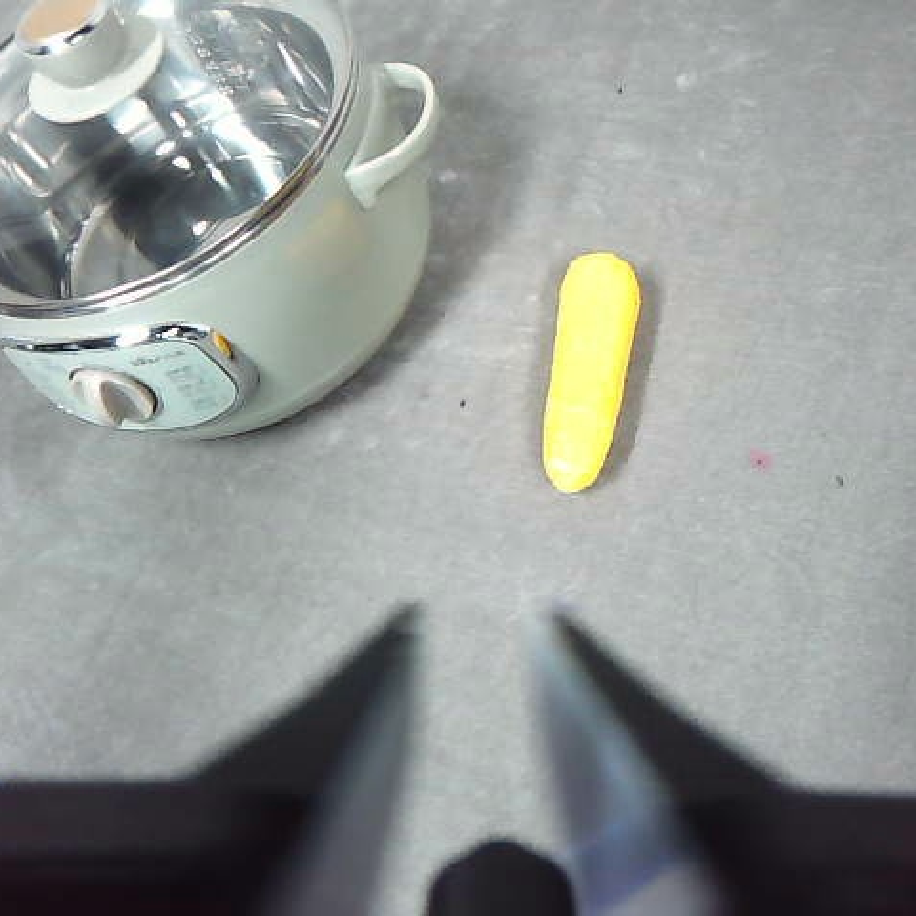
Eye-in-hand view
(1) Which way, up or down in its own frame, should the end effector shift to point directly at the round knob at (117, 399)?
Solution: down
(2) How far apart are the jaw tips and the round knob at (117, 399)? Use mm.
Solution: 335
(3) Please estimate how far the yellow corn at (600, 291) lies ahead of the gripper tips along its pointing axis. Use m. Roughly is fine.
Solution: 0.33
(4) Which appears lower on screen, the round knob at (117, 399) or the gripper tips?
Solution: the gripper tips
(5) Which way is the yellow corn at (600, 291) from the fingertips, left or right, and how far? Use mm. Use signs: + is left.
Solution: -55
